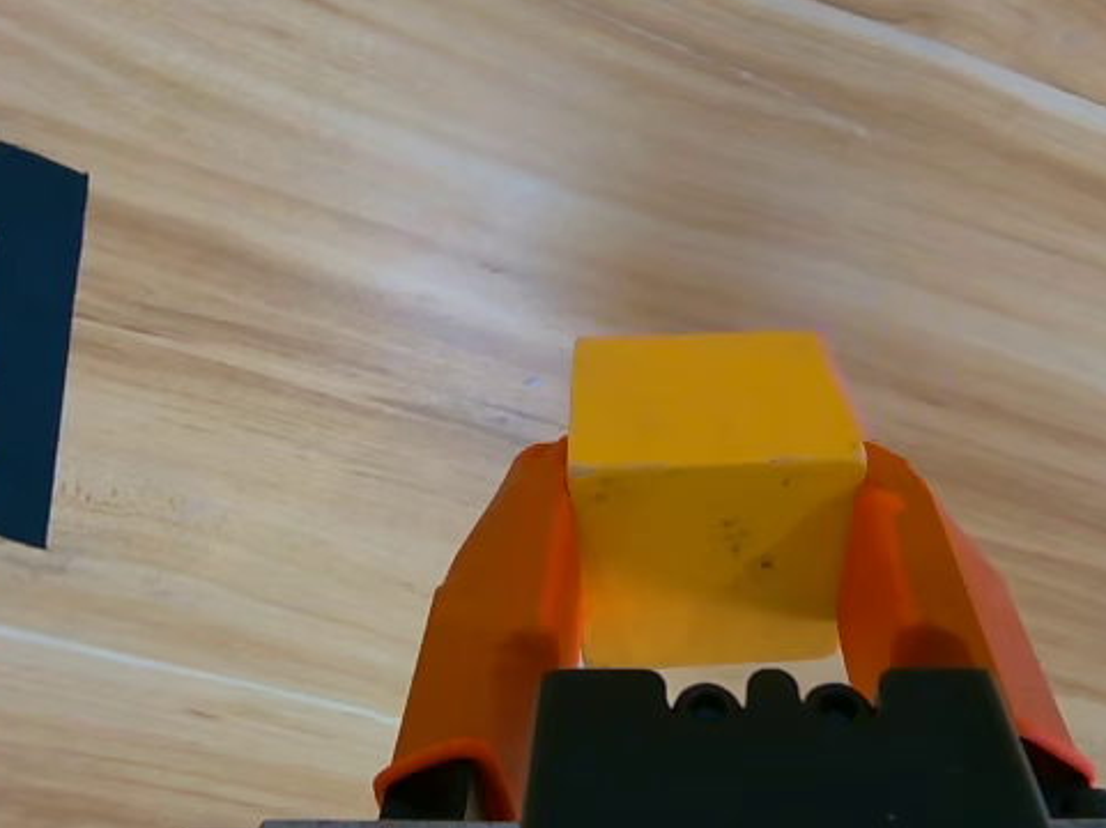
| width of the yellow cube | 0.04 m |
